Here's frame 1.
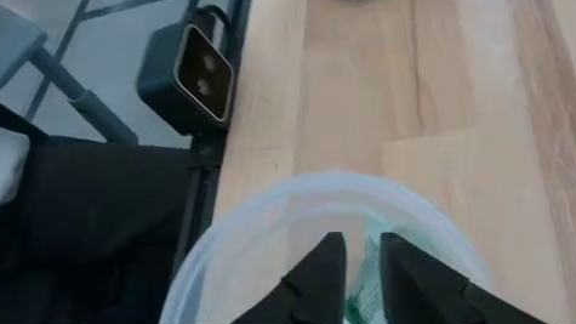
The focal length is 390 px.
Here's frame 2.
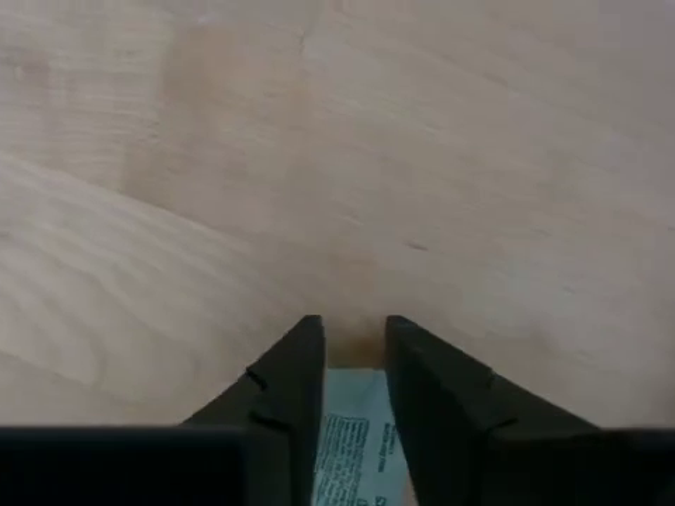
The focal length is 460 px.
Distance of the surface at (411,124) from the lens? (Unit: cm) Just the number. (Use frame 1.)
19.4
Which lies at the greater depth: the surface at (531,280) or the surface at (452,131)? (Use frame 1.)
surface at (452,131)
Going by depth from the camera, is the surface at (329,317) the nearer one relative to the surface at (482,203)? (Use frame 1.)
Yep
